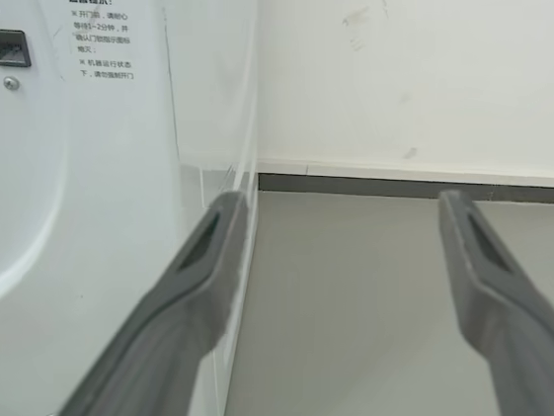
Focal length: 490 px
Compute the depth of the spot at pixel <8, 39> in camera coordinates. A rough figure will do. 31 cm from the camera.
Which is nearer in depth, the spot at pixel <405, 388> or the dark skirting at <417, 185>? The nearer one is the spot at pixel <405, 388>.
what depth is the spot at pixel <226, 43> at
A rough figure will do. Approximately 49 cm.
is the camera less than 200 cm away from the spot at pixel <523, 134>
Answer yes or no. yes
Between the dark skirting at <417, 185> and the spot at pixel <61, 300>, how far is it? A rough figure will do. I'd say 77 cm.
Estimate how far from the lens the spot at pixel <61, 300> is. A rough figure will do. Roughly 41 cm from the viewpoint.
